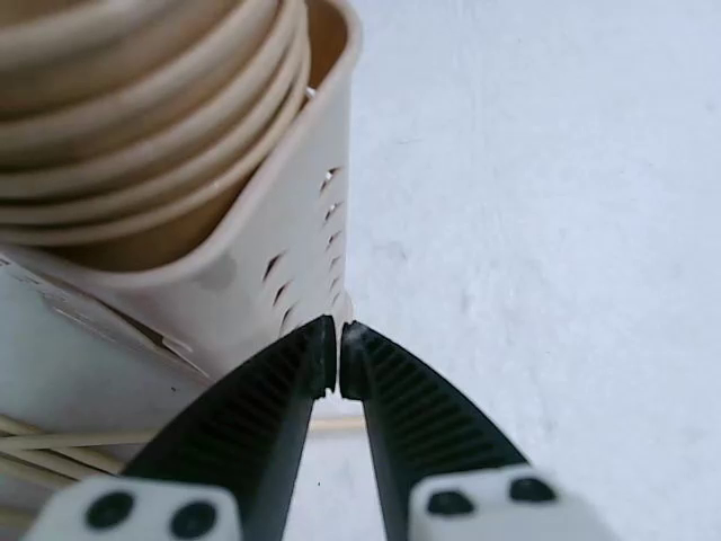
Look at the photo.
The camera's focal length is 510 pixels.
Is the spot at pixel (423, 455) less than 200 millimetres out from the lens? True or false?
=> true
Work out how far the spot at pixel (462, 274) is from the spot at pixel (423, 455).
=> about 169 millimetres
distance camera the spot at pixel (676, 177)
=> about 280 millimetres
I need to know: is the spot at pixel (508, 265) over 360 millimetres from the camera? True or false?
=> false
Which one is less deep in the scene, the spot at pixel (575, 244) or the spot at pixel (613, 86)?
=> the spot at pixel (575, 244)
